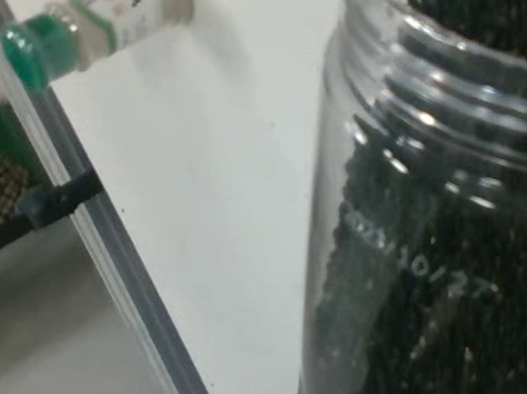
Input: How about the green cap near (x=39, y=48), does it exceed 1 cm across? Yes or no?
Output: yes
